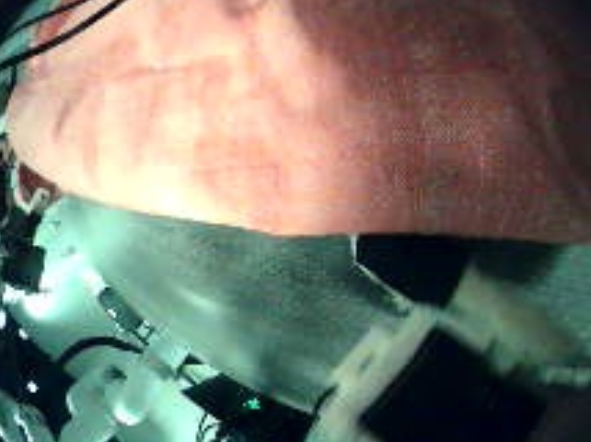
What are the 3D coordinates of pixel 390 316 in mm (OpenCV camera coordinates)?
(36, 36, 68)

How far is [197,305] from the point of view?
0.490 ft

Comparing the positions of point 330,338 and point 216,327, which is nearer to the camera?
point 330,338

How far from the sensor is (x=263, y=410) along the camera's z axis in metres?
0.400

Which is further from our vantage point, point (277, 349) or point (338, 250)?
point (277, 349)

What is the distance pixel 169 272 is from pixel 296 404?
0.228 m

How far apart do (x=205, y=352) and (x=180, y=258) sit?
20.3cm

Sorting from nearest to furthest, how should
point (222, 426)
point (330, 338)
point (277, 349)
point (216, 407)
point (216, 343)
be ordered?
point (330, 338)
point (277, 349)
point (216, 343)
point (222, 426)
point (216, 407)

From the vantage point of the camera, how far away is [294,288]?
8.4 centimetres

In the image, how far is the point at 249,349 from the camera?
15.1 cm

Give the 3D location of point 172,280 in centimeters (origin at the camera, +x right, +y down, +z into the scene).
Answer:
(-9.7, 4.4, 14.7)

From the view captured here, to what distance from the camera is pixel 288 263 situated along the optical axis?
79mm

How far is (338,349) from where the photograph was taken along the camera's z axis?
0.095 metres

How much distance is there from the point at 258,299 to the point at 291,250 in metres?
0.044

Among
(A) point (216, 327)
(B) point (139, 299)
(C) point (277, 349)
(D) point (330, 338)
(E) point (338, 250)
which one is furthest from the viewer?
(B) point (139, 299)

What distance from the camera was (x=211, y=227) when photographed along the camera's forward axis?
8.9 centimetres

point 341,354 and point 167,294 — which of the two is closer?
point 341,354

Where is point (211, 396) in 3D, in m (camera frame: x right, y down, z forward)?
(-0.248, 0.467, 0.430)

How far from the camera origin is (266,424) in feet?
1.173

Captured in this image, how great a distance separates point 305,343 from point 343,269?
6.6cm

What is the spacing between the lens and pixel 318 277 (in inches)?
2.95

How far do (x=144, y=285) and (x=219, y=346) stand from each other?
0.113 metres
